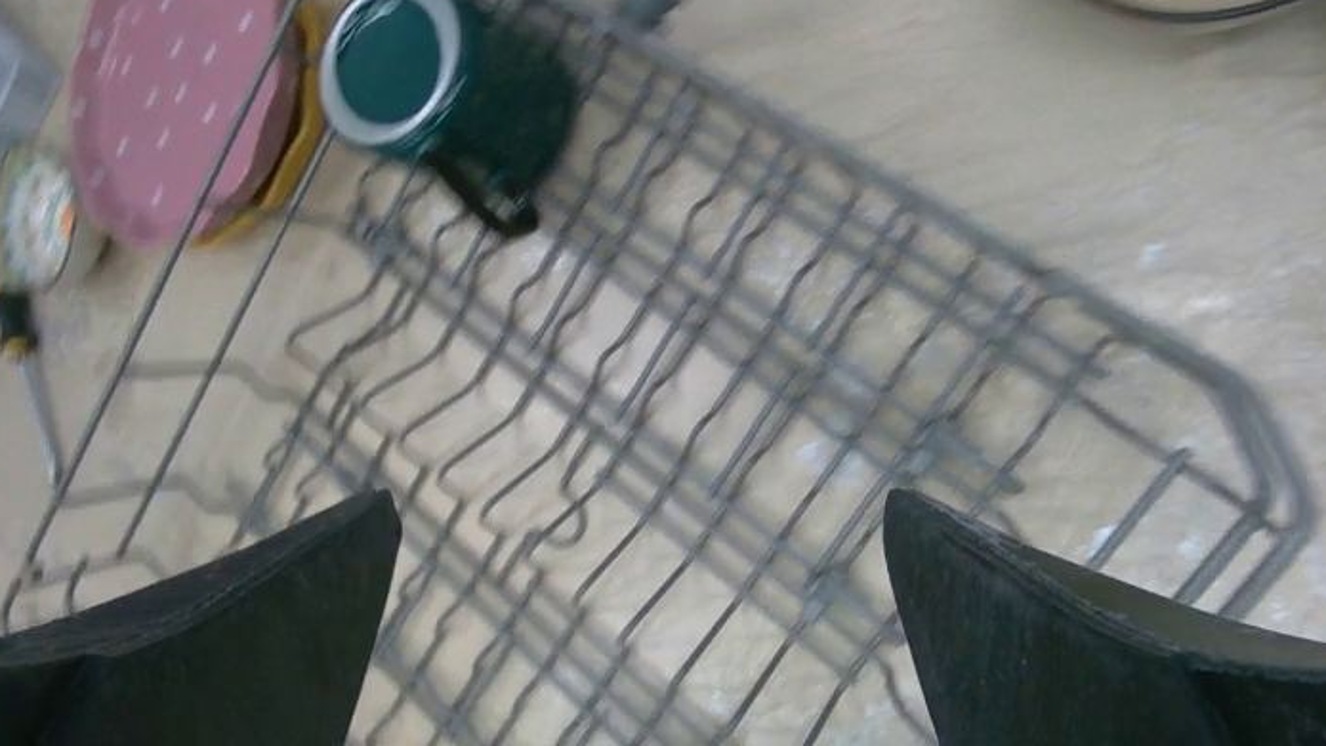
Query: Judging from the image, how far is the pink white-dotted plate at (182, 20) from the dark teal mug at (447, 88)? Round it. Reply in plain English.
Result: roughly 26 centimetres
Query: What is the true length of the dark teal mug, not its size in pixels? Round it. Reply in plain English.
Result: Best guess, 11 centimetres.
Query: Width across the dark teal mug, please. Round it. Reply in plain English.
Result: Approximately 7 centimetres.
